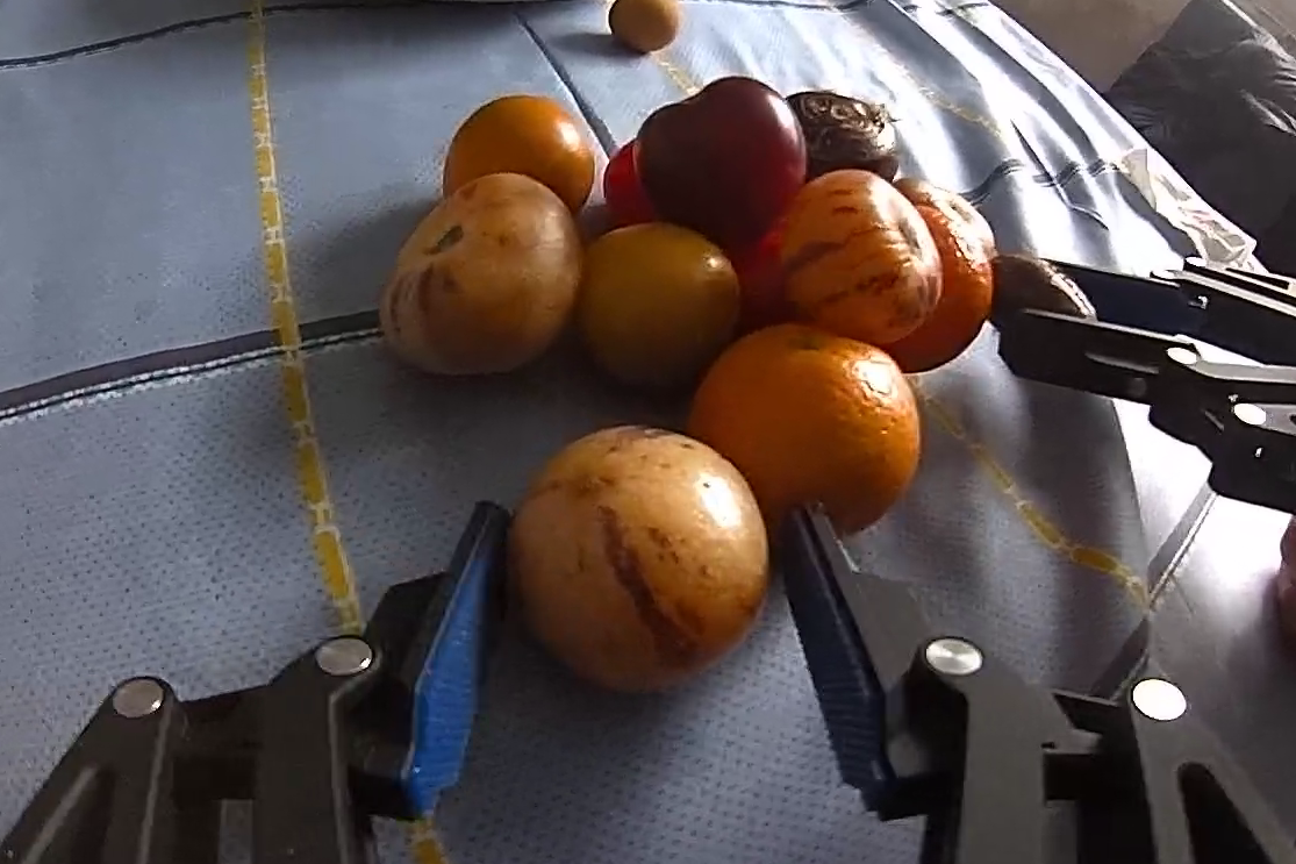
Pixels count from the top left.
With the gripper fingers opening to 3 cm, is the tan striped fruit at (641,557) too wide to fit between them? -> Yep.
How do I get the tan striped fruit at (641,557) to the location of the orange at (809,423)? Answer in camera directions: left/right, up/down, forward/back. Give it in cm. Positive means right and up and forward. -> +3.0, +1.6, +2.6
